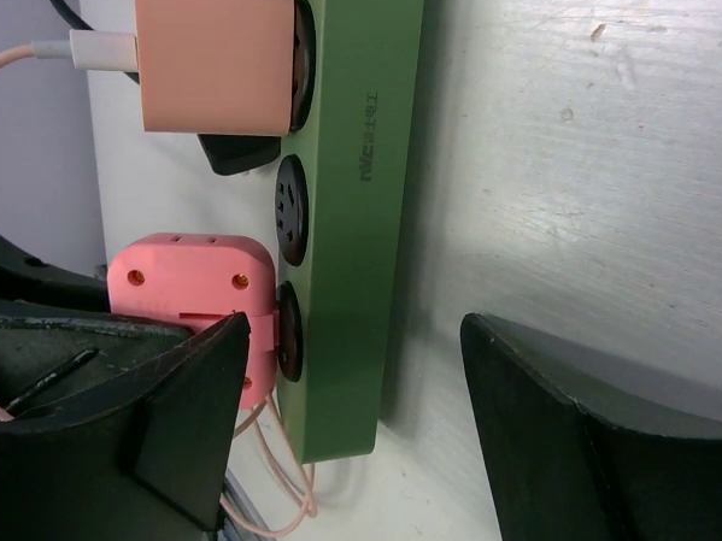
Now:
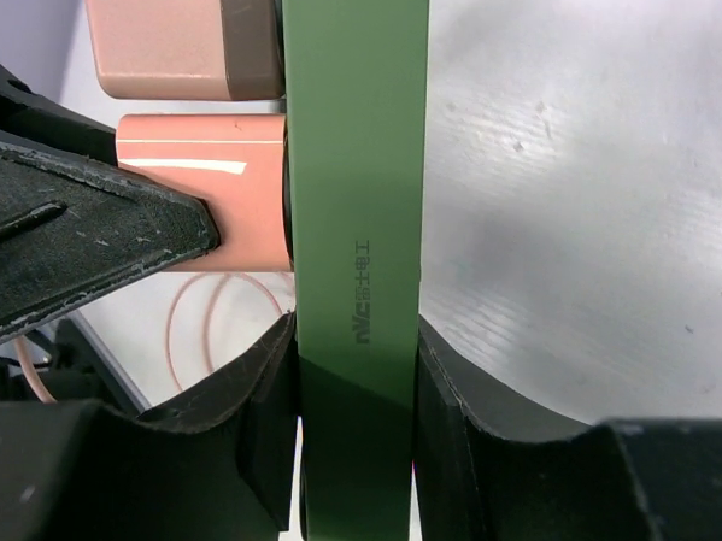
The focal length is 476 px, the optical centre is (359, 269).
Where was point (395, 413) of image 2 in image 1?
moved
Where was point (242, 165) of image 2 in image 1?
moved
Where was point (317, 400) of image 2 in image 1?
moved
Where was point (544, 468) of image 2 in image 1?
on the gripper
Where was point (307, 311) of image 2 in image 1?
moved
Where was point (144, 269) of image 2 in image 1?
moved
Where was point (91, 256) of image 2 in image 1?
moved
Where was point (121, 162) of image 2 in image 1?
moved
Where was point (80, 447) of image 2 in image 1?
on the gripper
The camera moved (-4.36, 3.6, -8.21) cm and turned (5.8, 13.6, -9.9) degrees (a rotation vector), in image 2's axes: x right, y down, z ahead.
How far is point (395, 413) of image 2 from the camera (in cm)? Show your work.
Match in image 1: it moved, so can't triangulate
Depth ≈ 11.3 cm
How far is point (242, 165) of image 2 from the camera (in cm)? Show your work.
Match in image 1: it moved, so can't triangulate
Depth ≈ 11.1 cm
